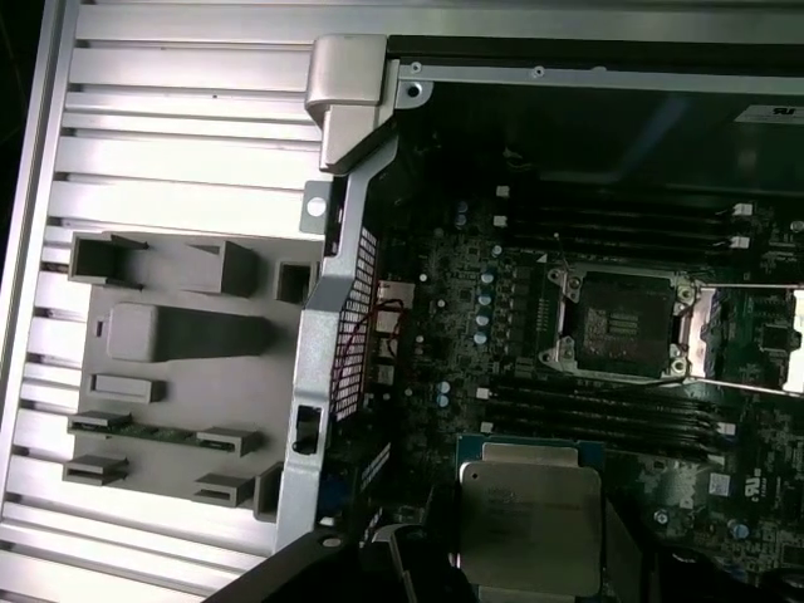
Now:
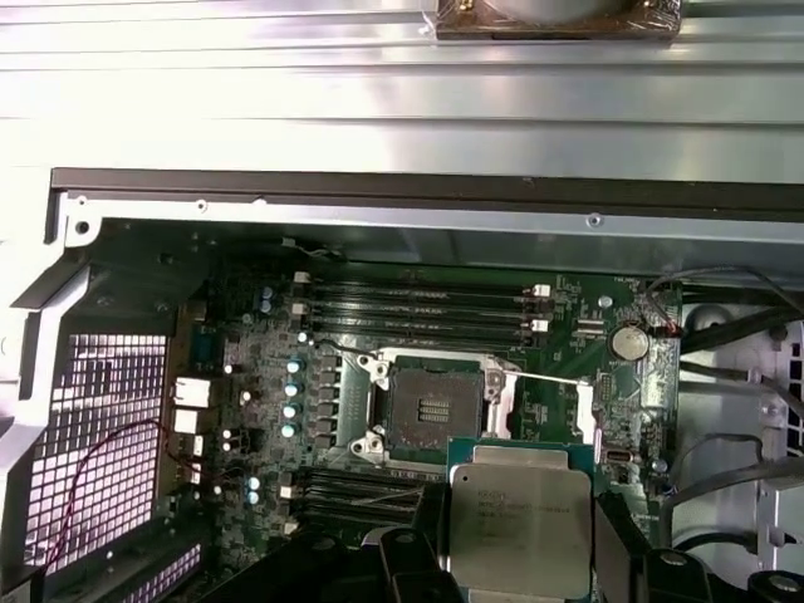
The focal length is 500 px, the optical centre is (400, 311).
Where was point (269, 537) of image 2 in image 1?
[453, 440]
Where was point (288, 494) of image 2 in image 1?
[485, 395]
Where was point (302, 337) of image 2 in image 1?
[497, 249]
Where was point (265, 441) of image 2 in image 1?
[452, 349]
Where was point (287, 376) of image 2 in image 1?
[476, 288]
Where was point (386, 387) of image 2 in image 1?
[576, 300]
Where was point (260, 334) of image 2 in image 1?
[449, 248]
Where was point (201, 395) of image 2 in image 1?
[406, 296]
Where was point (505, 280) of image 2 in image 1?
[697, 204]
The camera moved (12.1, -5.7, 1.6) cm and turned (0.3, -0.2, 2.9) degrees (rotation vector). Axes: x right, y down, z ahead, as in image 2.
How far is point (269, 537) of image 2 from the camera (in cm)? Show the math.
Same point in image 1: (453, 440)
Lens distortion: small
With the camera's turn undone = (453, 440) rotated by (-0.3, 0.2, -2.9) degrees = (461, 440)
Parallax in x = 461 - 269 = 192 px
Pixels from centre = 461 - 400 = 61 px
Depth = (focal length * move right - pixels from centre * move ahead) / parallax = (500 * 12.1 - 61 * 1.6) / 192 = (6050 - 97.6) / 192 = 5952.4 / 192 = 31.0 cm
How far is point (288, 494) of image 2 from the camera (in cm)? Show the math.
Same point in image 1: (485, 395)
Lens distortion: small
With the camera's turn undone = (485, 395) rotated by (-0.3, 0.2, -2.9) degrees = (491, 393)
Parallax in x = 491 - 288 = 203 px
Pixels from centre = 491 - 400 = 91 px
Depth = (focal length * move right - pixels from centre * move ahead) / parallax = (500 * 12.1 - 91 * 1.6) / 203 = (6050 - 145.6) / 203 = 5904.4 / 203 = 29.1 cm
